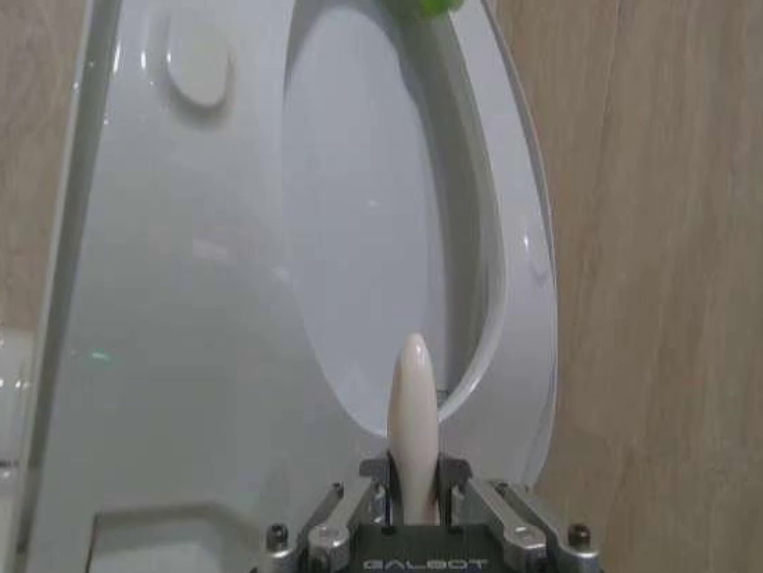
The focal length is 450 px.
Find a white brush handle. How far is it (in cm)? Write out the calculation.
Pixel: (412, 419)
Endpoints: (388, 430), (437, 428)
Apparent span = √((437 − 388)² + (430 − 428)²) = 49 px
Actual span ≈ 2.0 cm
Distance from the camera = focal length × actual span ÷ apparent span = 450 × 2.0 ÷ 49 = 18.4 cm
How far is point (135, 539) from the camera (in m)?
0.221
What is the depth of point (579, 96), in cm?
76.3
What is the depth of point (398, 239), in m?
0.396
